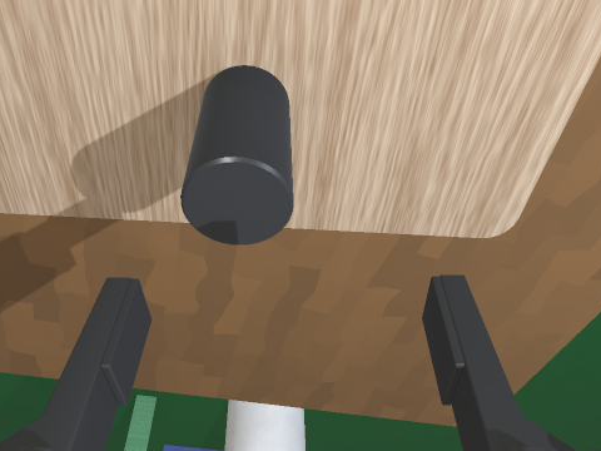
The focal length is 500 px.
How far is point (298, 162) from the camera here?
28.5cm

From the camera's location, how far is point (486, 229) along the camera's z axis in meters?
0.325

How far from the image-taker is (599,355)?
1802 mm

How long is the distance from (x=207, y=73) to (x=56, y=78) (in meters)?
0.074

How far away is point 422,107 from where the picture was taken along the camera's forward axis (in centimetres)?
26.6

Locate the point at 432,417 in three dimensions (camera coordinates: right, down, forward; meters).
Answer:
(0.127, 0.185, 0.487)

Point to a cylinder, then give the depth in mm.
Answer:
(241, 159), 185 mm

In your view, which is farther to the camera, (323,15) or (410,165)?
(410,165)

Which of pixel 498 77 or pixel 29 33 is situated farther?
pixel 498 77

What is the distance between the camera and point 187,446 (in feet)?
7.059

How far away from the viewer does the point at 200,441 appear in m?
2.127

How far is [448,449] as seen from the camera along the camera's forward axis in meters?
2.249

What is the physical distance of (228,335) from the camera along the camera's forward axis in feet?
1.281

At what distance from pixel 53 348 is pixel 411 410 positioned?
0.319 metres

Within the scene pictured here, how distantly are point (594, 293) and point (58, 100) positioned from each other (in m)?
0.377

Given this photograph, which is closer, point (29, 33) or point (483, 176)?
point (29, 33)

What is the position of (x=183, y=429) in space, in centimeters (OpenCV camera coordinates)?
(-47.8, 83.1, 205.2)

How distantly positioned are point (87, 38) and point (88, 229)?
0.411 feet
